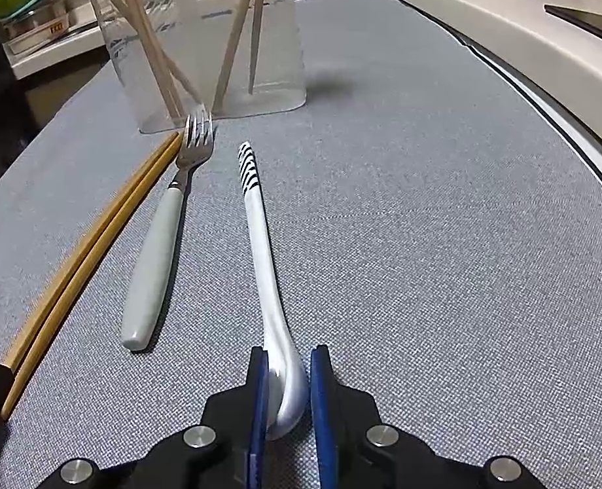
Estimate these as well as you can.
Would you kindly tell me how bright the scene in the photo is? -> Fairly bright and evenly lit
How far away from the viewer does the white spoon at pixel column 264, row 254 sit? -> about 172 millimeters
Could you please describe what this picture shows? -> A robot gripper is positioned around the bowl of a white spoon on a grey surface, with a fork, a pair of chopsticks and a clear container nearby.
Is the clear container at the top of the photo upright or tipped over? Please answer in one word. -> Upright
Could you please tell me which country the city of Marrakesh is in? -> Marrakesh is in Morocco.
